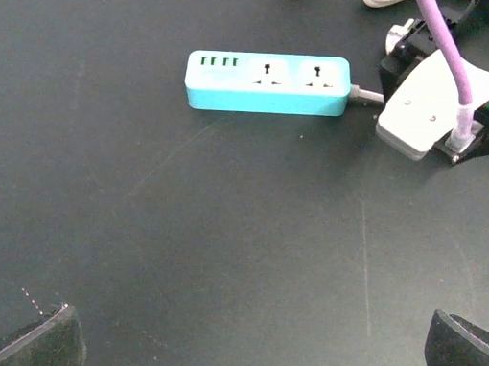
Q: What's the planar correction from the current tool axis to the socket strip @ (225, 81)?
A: 3.0cm to the left, then 2.1cm up
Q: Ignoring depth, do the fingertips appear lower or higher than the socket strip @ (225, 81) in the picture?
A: lower
